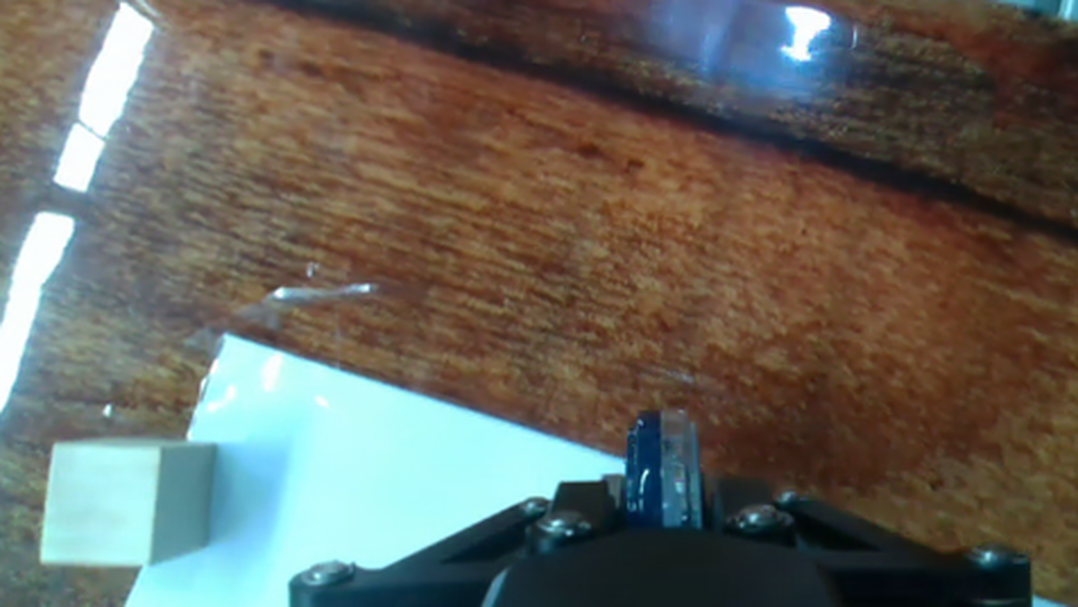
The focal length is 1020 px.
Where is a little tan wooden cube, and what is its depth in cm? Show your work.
Location: (125, 503)
Opposite edges: (127, 440), (127, 565)
Size in pixels = 565 − 440 = 125 px
True size ≈ 3.1 cm
Distance = focal length × true size ÷ size in pixels = 1020 × 3.1 ÷ 125 = 25.3 cm
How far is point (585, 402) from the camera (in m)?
0.293
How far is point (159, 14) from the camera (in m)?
0.318
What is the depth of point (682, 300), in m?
0.297
